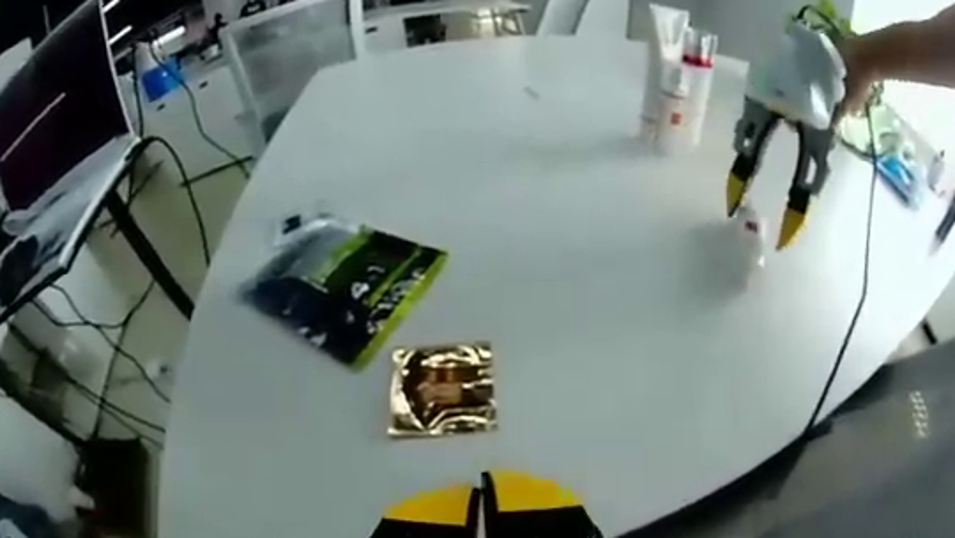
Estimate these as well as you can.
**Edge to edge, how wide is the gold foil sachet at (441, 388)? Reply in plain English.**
About 6.4 cm across.

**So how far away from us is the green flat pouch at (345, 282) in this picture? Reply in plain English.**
It's about 28.2 cm away.

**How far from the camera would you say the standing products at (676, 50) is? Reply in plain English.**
About 32.2 cm from the camera.

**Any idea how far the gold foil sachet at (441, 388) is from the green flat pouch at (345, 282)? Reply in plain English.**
Somewhere around 12.1 cm.

